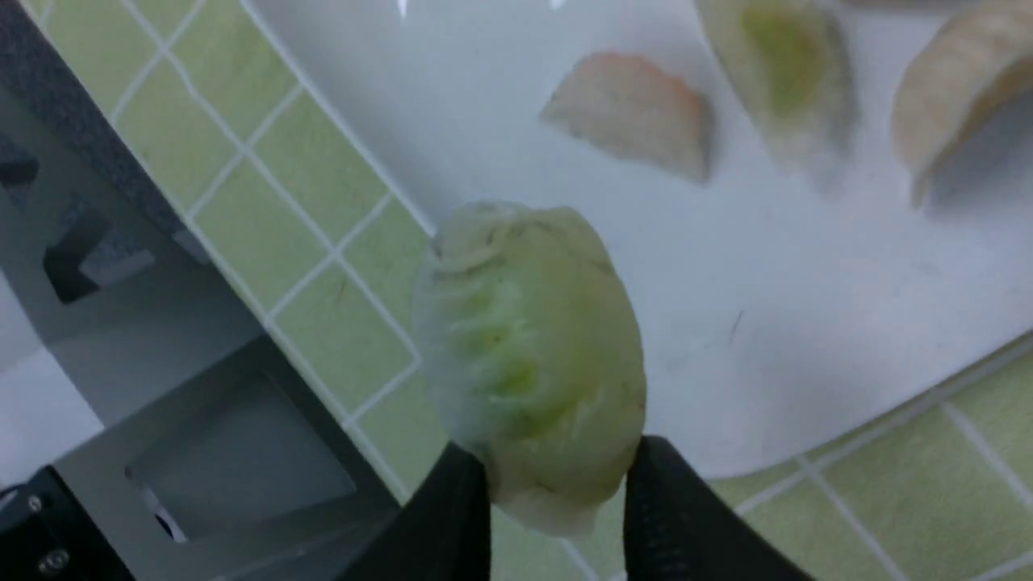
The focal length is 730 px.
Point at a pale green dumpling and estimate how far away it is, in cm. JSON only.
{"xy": [525, 328], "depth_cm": 9.8}
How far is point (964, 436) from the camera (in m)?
0.19
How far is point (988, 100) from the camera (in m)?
0.16
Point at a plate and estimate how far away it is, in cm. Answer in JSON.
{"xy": [823, 297], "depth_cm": 18.6}
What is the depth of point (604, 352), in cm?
10.2
